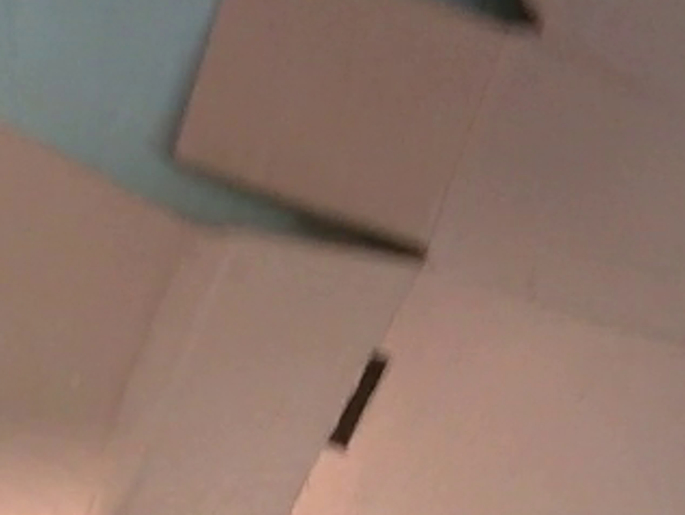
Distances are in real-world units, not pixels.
how far apart the spot at x=102, y=78 and the spot at x=132, y=221
Tell me briefly.
Straight line: 0.026 m.
How far is the spot at x=394, y=368 from where the picture was taken? Tell me briefly.
0.157 m, roughly.
Compute the norm of the vector from the spot at x=5, y=384 to the spot at x=18, y=189. Tell me briefly.
They're about 0.033 m apart.
Checking: how far is the spot at x=104, y=193 from my camera right now? Tell me briefly.
Its depth is about 0.123 m.
Depth reading at the spot at x=5, y=384? Tell me briefly.
0.133 m or so.
Between the spot at x=18, y=189 and the spot at x=675, y=232, which is nearer the lens? Tell me briefly.
It looks like the spot at x=18, y=189 is nearer.
